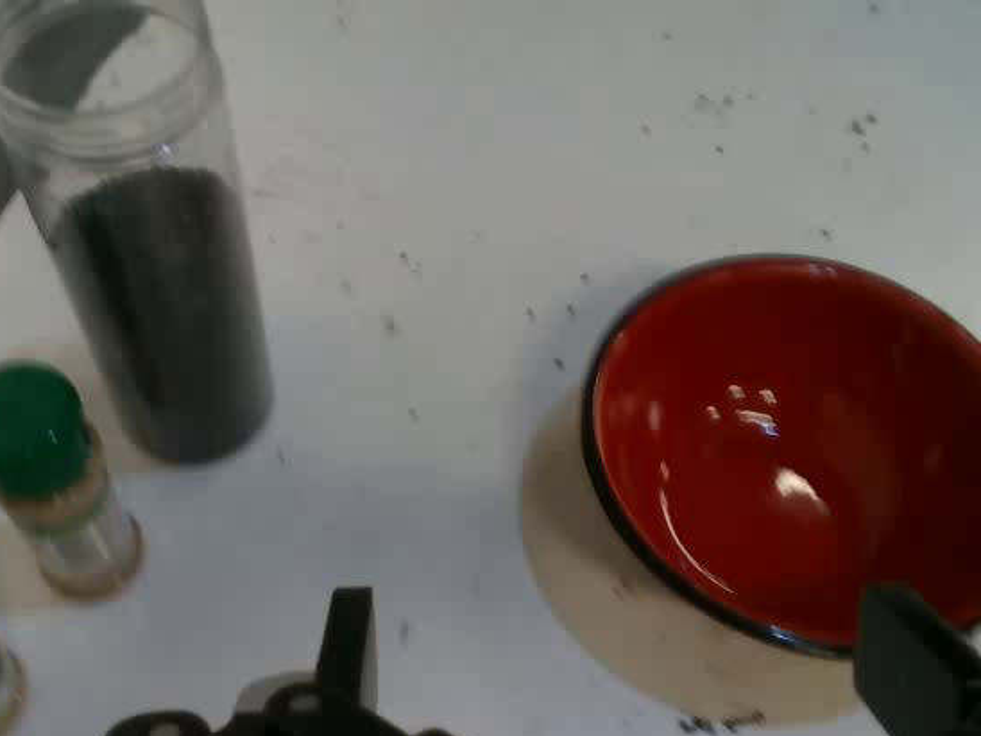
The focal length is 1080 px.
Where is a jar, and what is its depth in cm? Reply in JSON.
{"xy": [151, 271], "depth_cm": 31.9}
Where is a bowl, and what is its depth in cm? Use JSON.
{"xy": [784, 448], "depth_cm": 42.7}
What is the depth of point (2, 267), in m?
0.473
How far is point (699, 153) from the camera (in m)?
0.516
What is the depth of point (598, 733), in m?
0.374
